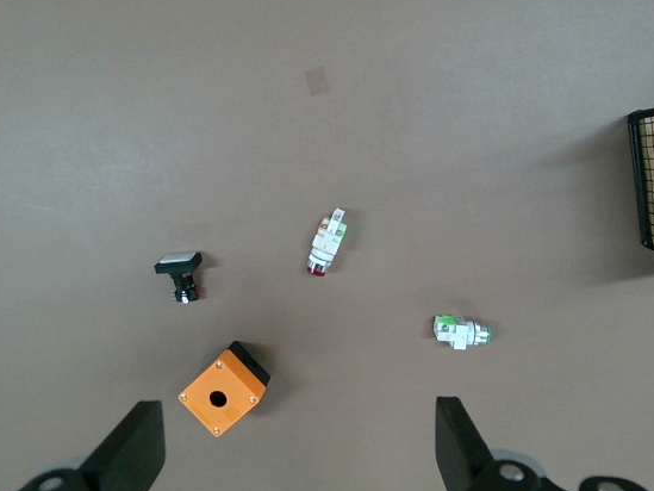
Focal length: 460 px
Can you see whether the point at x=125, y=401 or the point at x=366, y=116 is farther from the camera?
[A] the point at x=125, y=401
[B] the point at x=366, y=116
[A] the point at x=125, y=401
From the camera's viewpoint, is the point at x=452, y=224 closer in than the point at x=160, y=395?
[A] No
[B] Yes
[B] Yes
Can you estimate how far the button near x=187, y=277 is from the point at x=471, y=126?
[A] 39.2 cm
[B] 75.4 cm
[A] 39.2 cm
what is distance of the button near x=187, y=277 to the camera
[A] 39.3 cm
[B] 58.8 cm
[B] 58.8 cm
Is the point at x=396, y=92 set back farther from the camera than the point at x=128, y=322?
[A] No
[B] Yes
[A] No
